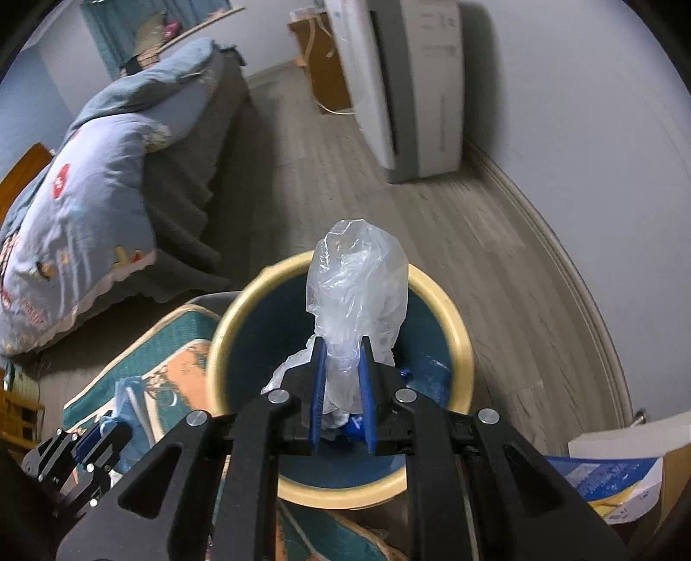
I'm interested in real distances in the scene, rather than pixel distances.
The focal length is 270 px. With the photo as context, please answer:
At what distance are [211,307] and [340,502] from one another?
1.052 ft

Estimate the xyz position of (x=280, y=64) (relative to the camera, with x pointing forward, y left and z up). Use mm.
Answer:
(1963, 622, 2205)

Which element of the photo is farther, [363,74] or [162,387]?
[363,74]

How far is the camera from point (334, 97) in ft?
3.265

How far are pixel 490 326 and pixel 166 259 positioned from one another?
0.661 m

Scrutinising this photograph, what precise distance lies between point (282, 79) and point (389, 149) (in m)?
1.883

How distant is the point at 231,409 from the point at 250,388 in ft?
0.172

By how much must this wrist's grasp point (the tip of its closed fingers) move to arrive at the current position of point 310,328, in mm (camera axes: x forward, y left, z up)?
(243, 46, -28)

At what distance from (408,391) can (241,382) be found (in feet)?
0.817

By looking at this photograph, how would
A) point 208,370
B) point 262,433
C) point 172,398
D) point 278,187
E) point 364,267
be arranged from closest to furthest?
point 262,433, point 364,267, point 208,370, point 172,398, point 278,187

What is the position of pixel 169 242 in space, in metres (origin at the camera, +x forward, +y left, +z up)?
(0.458, 0.352, 0.083)

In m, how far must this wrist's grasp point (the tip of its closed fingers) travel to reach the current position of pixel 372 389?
0.049

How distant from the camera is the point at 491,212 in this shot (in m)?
0.594

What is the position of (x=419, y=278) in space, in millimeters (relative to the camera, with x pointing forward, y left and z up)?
(250, -75, 4)

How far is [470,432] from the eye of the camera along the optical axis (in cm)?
6.3

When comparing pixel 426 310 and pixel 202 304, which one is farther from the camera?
pixel 202 304

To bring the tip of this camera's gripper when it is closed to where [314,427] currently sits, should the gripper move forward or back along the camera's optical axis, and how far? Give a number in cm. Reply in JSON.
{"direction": "back", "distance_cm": 6.1}

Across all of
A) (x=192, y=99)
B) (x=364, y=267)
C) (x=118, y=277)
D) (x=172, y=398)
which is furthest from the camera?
(x=192, y=99)

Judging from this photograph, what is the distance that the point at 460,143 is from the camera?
614 millimetres

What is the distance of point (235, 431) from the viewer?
0.197 feet

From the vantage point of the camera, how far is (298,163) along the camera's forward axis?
34.36 inches

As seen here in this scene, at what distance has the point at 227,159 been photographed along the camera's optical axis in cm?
104.3

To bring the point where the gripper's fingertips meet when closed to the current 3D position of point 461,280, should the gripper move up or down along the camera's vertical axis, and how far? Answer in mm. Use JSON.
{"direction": "up", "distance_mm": 40}

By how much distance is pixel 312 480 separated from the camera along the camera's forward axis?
0.636ft

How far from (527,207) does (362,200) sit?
0.436 metres

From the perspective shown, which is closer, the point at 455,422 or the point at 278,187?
the point at 455,422

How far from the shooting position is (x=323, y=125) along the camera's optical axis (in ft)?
3.285
